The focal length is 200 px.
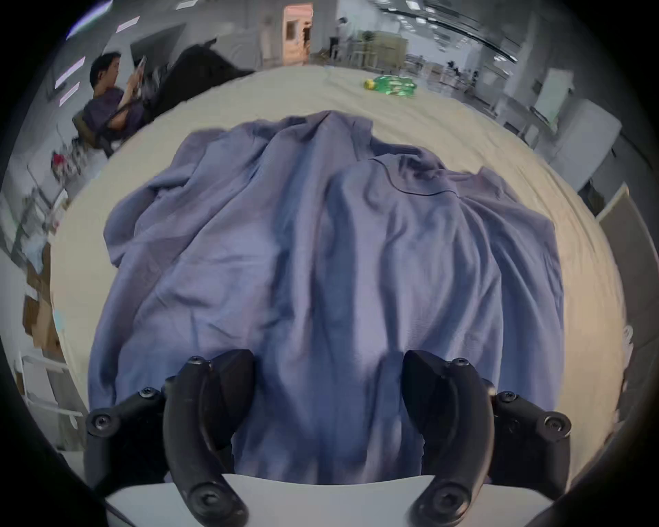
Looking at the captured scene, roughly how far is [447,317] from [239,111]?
35.0 centimetres

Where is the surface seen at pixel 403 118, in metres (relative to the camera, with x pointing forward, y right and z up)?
(0.206, 0.100, 0.198)

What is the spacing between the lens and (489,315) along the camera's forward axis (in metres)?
0.14

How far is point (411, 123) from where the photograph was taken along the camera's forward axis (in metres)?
0.20

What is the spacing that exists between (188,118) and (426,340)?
1.424 ft

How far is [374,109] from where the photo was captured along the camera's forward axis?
0.21 m

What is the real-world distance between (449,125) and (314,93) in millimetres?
226

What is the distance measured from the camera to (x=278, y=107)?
7.87 inches

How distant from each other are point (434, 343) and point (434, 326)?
1.4 cm

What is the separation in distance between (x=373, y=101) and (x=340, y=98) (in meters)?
0.05

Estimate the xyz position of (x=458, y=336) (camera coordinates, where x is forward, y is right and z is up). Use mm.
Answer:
(129, 104, -59)

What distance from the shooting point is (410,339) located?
0.448ft

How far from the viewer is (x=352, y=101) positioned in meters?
0.22

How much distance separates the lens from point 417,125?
0.658 feet

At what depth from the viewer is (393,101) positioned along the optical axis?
24.3 centimetres

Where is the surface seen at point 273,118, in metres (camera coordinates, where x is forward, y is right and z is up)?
(0.182, -0.066, 0.171)

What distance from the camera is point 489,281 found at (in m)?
0.16
